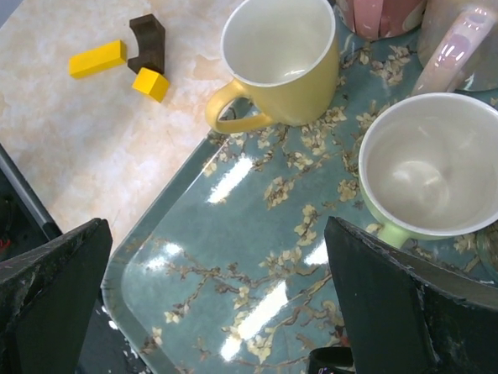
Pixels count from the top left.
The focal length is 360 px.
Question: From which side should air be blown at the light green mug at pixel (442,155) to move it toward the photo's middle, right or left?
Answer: Right.

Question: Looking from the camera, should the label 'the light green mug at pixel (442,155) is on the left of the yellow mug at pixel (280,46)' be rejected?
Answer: Yes.

